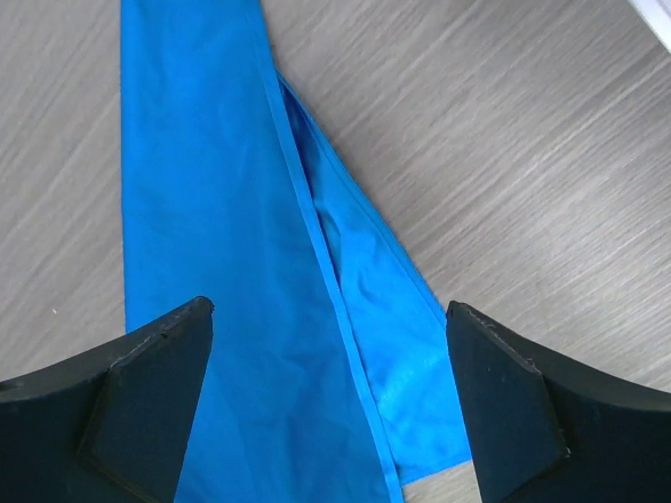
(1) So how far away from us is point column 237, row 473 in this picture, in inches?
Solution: 12.9 in
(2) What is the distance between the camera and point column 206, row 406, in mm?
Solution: 332 mm
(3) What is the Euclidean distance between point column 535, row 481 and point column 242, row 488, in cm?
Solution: 29.6 cm
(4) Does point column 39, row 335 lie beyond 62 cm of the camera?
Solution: no
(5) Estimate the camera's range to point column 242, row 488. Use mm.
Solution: 326 mm
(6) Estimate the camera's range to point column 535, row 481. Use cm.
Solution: 8.3 cm
